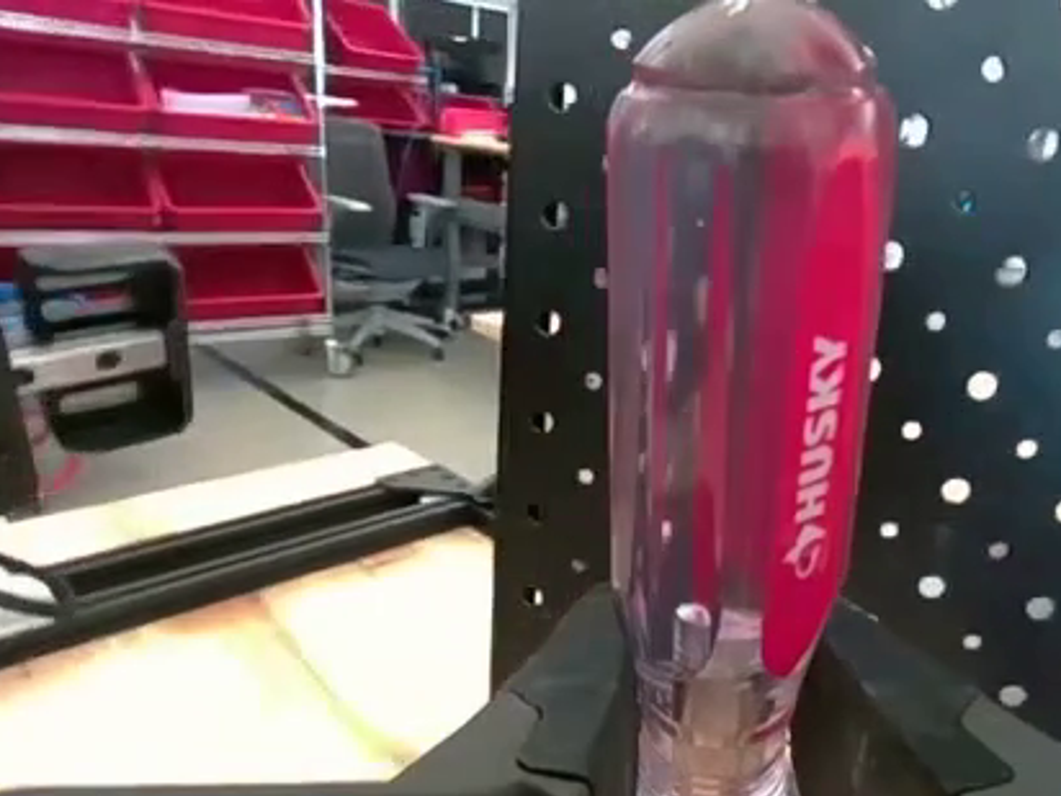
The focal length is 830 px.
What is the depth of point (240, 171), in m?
3.080
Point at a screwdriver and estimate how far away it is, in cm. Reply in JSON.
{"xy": [753, 112], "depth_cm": 6.4}
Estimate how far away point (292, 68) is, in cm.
311.2
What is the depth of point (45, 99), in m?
2.648
